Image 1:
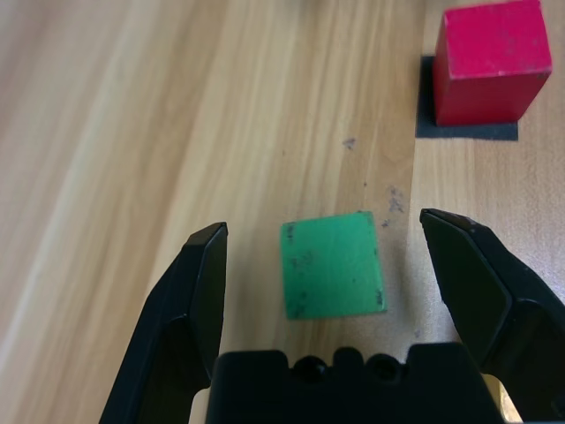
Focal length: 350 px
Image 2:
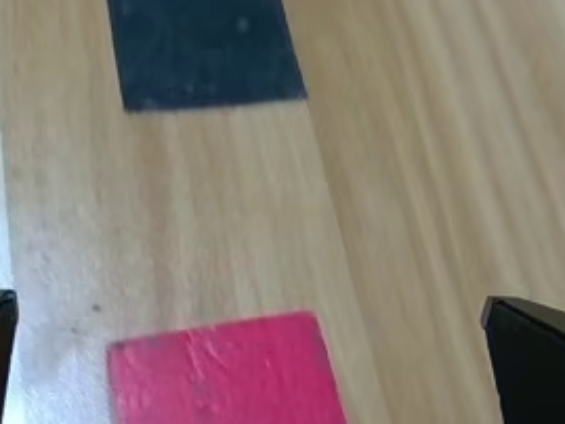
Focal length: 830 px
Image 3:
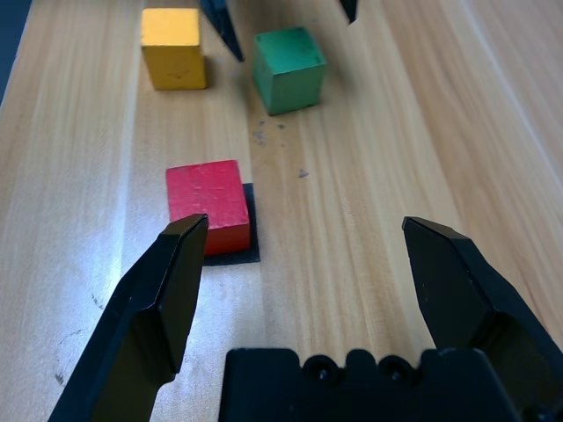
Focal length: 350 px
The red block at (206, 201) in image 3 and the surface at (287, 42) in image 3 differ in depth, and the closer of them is the red block at (206, 201) in image 3.
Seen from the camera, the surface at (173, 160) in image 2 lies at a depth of 0.204 m.
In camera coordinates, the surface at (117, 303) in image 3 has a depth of 0.079 m.
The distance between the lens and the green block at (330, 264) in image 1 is 0.138 m.
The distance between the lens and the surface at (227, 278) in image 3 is 0.198 m.
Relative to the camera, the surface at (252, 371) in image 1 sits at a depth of 0.061 m.
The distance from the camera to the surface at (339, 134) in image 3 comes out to 0.249 m.
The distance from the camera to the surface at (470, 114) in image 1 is 0.172 m.
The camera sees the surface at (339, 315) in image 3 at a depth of 0.193 m.
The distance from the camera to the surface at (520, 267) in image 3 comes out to 0.213 m.
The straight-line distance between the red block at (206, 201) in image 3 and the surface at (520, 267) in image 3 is 0.194 m.
